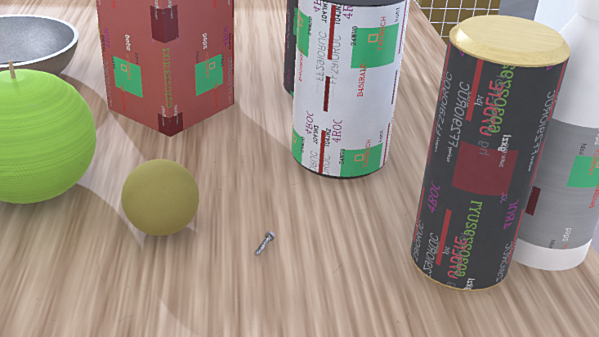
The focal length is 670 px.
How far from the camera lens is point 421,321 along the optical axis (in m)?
0.333

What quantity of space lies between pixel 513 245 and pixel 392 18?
0.143m

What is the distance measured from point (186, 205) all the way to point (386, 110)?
0.140m

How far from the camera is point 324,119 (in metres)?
0.414

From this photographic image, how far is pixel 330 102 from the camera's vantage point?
407 mm

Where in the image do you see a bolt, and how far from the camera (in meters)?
(265, 242), 0.373 meters

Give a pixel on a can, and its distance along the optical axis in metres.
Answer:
(347, 69), 0.393 metres

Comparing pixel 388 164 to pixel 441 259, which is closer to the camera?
pixel 441 259

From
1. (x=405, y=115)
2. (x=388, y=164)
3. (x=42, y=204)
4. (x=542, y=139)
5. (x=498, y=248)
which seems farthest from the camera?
(x=405, y=115)

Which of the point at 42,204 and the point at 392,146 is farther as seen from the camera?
the point at 392,146

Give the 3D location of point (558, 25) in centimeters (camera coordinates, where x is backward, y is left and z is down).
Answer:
(-95.3, -36.5, -20.1)

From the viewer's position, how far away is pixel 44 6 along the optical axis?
687 millimetres

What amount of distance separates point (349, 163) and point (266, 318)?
0.134m

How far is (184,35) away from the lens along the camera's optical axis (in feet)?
1.469

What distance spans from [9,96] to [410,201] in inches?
9.51

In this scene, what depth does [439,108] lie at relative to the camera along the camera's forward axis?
0.319 meters

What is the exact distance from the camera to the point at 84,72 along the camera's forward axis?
0.557 meters

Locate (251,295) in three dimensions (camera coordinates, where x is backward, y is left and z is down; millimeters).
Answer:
(-342, 25, 65)

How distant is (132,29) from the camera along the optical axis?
44.9 cm

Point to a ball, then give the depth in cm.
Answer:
[160,197], 35.3 cm

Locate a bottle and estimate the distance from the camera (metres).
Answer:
(586,124), 0.324 metres
